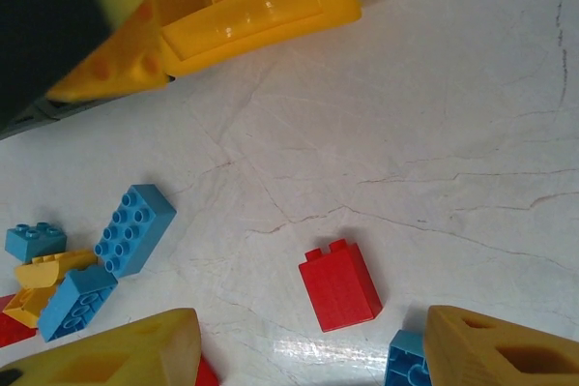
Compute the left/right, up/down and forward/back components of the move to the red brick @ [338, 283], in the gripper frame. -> right by 16 mm, down by 61 mm and forward by 87 mm
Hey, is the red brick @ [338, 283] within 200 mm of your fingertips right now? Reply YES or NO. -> YES
